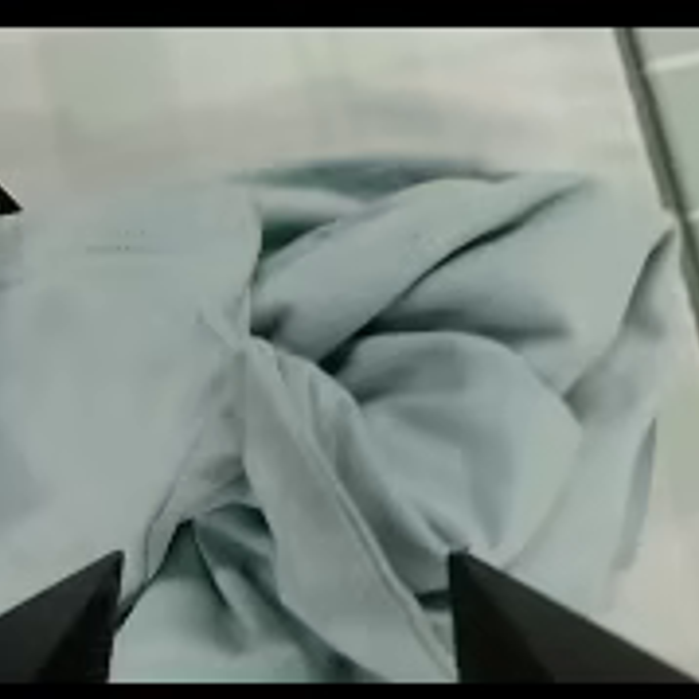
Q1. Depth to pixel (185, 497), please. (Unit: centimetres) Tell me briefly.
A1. About 27.3 cm.

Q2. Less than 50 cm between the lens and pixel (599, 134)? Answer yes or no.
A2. yes

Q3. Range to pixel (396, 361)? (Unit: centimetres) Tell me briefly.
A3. Roughly 27.6 cm from the viewpoint.

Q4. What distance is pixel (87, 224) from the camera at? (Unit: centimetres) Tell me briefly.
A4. Approximately 28.7 cm.

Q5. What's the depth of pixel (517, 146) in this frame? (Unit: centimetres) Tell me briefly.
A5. It's about 31.0 cm away.

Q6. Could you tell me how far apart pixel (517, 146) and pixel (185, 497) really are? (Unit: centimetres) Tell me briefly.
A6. 16.0 cm or so.

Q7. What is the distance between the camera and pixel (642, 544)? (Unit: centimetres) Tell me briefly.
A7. About 30.1 cm.

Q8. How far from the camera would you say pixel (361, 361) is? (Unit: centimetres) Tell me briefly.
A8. Its depth is about 27.9 cm.

